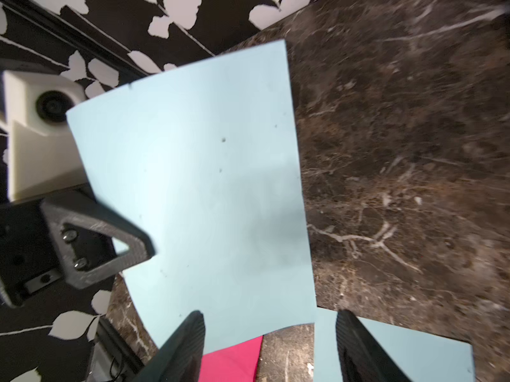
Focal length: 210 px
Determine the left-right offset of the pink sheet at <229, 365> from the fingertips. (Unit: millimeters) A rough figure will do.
61 mm to the left to line up with the pink sheet at <229, 365>.
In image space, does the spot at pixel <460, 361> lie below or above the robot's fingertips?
In the picture, the spot at pixel <460, 361> is below the robot's fingertips.
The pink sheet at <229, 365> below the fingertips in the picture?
Yes.
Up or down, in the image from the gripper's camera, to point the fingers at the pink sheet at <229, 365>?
In the picture, down.
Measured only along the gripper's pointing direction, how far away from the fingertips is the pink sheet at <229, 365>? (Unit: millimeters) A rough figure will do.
127 mm in the pointing direction.
